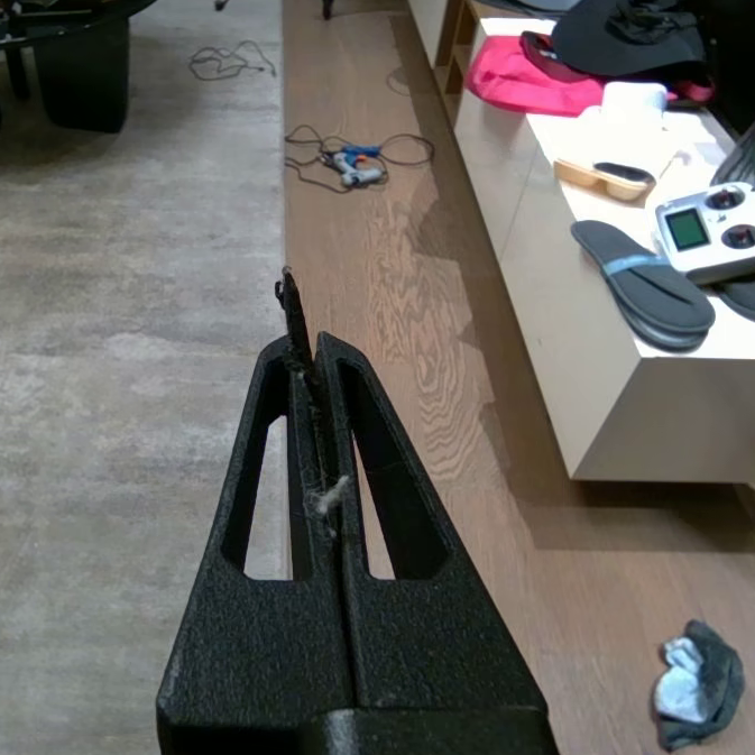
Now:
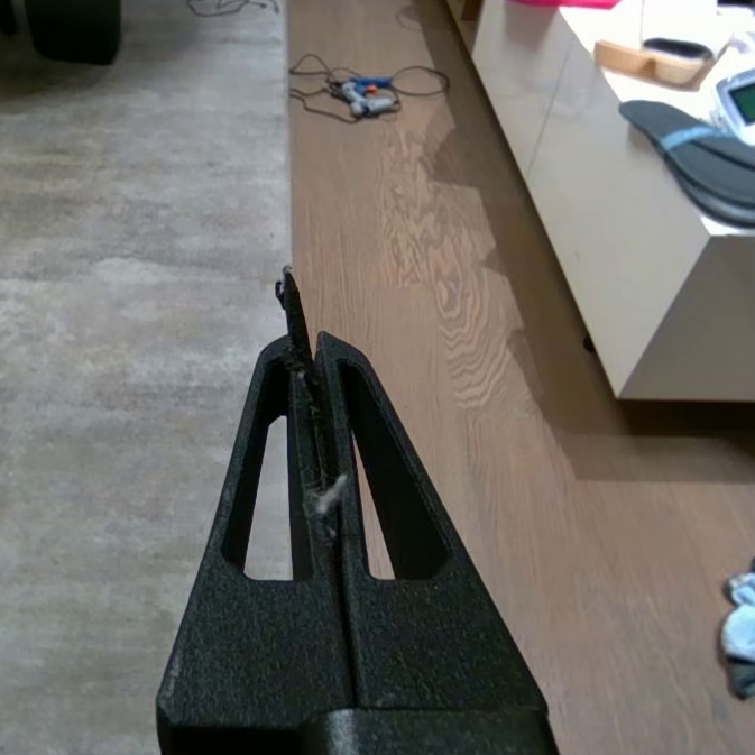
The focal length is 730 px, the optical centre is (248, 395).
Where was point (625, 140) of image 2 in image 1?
[578, 254]
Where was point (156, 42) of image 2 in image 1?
[160, 108]
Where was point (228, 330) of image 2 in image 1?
[227, 405]
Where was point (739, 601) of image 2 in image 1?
[672, 663]
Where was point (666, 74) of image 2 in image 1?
[616, 192]
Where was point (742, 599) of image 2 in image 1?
[674, 661]
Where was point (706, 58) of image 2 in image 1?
[648, 182]
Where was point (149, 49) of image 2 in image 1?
[154, 116]
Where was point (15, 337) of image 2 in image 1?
[36, 412]
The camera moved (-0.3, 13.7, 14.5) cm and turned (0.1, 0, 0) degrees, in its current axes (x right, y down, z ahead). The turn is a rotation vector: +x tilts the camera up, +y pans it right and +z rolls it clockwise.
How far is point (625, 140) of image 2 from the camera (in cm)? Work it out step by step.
Same point in image 1: (578, 254)
Lens distortion: small
With the camera's turn undone = (578, 254) rotated by (-0.1, 0, 0) degrees = (578, 255)
Disparity in y = 255 - 140 = 115 px
Pixels from centre = 255 - 395 = -140 px
Depth = (focal length · move down - pixels from centre · move ahead) / disparity = (730 · 13.7 - (-140) · 14.5) / 115 = (10001 - (-2030)) / 115 = 12031 / 115 = 104.6 cm
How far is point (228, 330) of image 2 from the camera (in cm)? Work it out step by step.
Same point in image 1: (227, 405)
Lens distortion: small
With the camera's turn undone = (227, 405) rotated by (-0.1, 0, 0) degrees = (227, 406)
Disparity in y = 406 - 330 = 76 px
Pixels from centre = 406 - 395 = 11 px
Depth = (focal length · move down - pixels from centre · move ahead) / disparity = (730 · 13.7 - 11 · 14.5) / 76 = (10001 - 159.5) / 76 = 9841.5 / 76 = 129.5 cm
